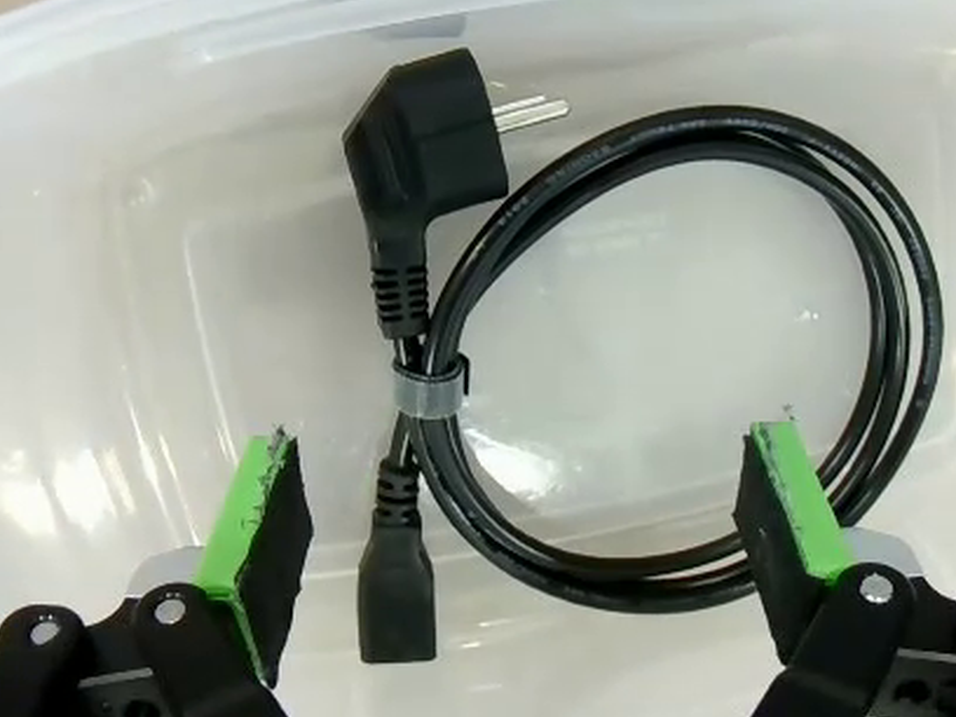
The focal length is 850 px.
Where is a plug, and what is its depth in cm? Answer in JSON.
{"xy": [422, 151], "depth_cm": 18.4}
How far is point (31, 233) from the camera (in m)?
0.18
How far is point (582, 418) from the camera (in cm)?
25.2
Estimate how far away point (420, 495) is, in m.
0.25
